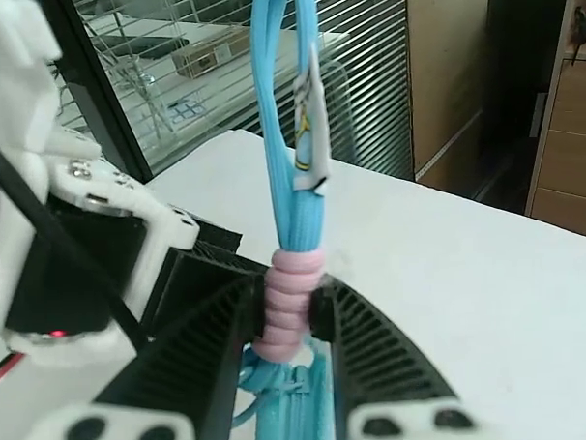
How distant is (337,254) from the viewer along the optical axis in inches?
19.46

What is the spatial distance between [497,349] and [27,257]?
372 millimetres

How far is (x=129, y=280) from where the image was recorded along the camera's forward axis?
0.110 meters

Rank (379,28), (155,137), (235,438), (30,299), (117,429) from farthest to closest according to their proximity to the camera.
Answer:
(379,28) > (155,137) > (235,438) > (30,299) > (117,429)

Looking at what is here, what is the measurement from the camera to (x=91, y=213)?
10.0cm

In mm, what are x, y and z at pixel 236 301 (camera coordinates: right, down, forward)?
(-15, 22, 117)

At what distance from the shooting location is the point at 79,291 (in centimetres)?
10.4

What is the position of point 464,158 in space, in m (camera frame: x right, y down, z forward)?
(0.604, -0.218, 1.522)

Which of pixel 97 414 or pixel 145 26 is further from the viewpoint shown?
pixel 145 26

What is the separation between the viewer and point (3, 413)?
423mm

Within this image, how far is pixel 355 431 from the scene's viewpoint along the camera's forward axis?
0.072 metres

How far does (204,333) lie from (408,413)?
49 mm

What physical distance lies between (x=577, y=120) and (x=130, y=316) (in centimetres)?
124.6

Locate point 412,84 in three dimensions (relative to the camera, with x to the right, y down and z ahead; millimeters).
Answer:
(317, -359, 1153)

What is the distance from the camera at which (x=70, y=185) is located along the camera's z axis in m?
0.098

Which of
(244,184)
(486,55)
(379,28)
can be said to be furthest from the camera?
(486,55)

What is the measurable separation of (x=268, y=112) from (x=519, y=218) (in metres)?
0.441

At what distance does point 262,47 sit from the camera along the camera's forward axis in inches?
5.27

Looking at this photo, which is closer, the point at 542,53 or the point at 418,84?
the point at 418,84

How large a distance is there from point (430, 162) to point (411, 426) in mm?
1357

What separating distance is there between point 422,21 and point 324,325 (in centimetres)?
117.3

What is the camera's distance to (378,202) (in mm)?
553

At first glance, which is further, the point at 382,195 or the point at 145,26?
the point at 145,26
